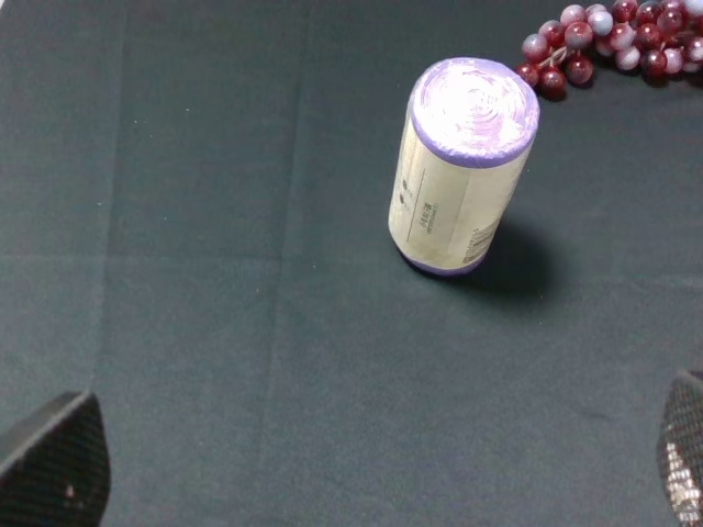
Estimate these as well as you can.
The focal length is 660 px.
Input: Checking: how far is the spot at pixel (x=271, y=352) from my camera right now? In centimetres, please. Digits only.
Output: 37.1
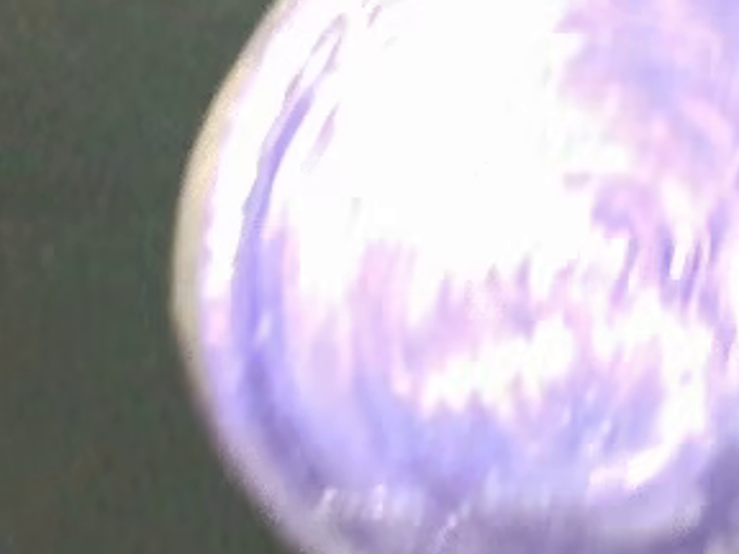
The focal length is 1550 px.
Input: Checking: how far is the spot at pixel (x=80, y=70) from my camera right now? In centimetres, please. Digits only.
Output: 24.5
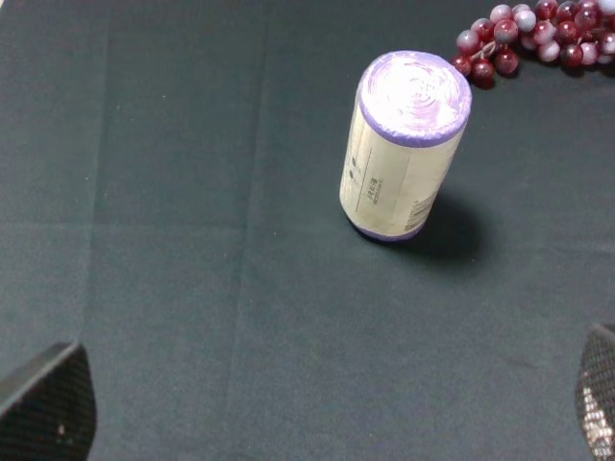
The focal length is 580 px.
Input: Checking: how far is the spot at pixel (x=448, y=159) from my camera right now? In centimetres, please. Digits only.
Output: 33.6
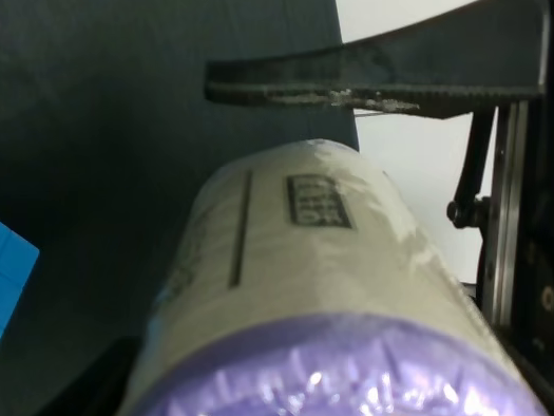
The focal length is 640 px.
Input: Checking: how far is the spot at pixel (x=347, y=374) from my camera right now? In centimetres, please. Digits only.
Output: 7.1
